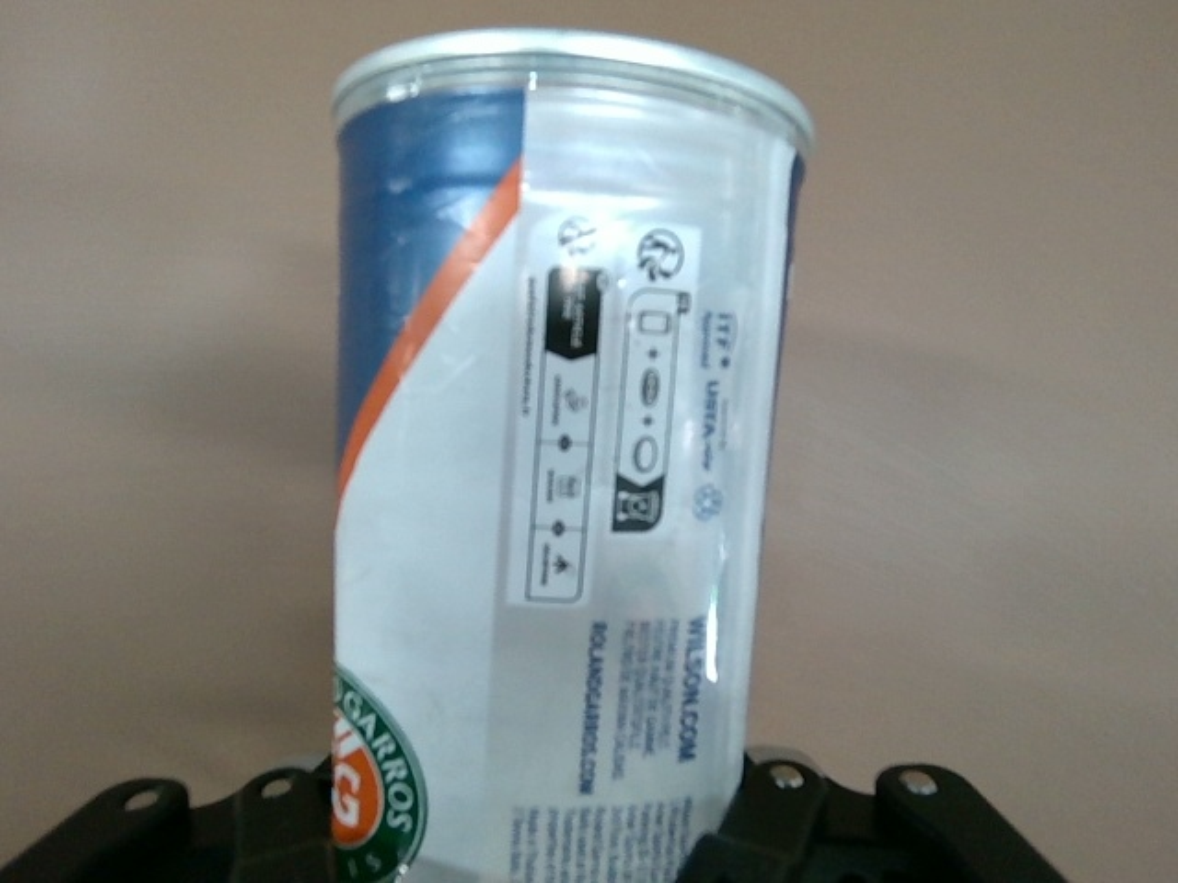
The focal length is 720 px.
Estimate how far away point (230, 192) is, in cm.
23.7
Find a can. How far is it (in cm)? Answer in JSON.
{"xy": [571, 201], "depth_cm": 7.7}
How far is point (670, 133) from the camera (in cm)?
7.9
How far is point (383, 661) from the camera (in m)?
0.082
